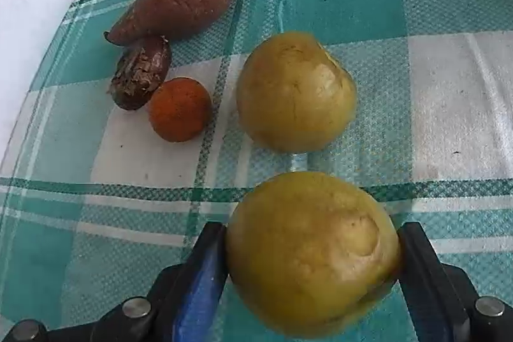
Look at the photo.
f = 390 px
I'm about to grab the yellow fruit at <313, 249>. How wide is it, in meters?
0.047m

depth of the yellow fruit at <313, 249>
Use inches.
3.7in

